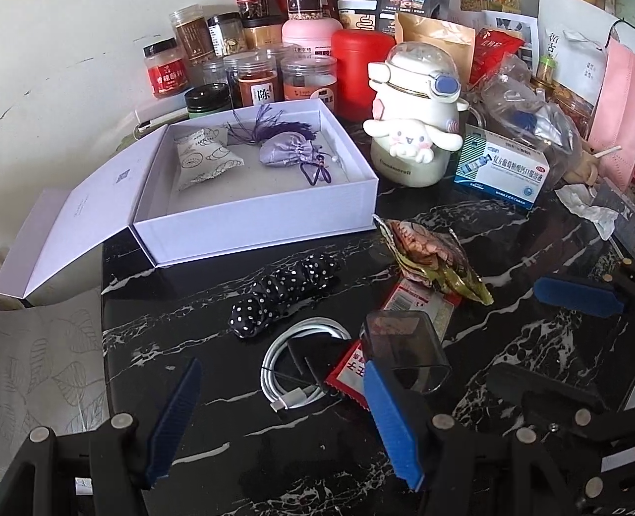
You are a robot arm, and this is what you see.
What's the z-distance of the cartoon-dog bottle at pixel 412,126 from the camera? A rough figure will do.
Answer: 273 mm.
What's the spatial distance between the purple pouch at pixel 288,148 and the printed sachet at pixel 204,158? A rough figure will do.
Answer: 104 mm.
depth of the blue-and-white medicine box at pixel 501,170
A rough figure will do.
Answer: 325 mm.
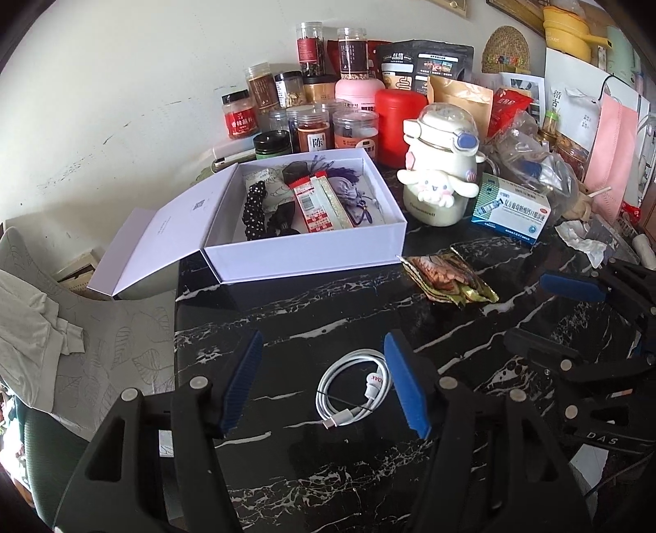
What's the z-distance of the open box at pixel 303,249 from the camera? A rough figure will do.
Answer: 269 mm.
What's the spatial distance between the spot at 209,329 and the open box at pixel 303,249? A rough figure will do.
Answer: 138 mm.
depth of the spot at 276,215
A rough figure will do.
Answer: 354 mm.
